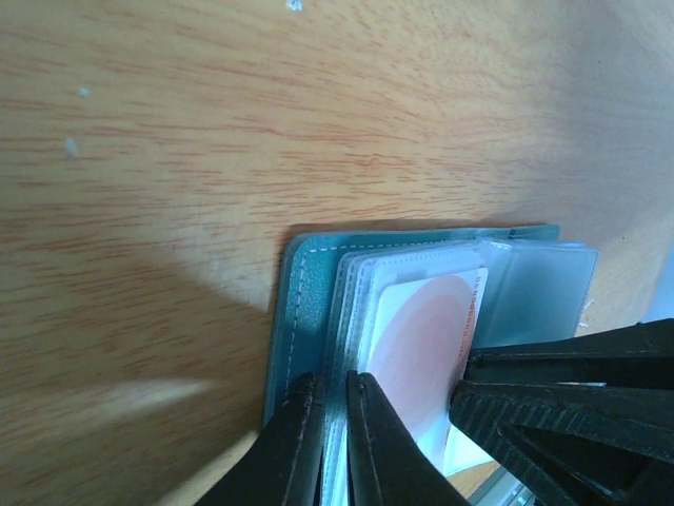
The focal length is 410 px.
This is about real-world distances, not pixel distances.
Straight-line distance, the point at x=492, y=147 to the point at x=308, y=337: 0.088m.
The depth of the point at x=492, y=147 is 0.133m.
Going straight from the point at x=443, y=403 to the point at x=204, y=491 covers 0.075m.
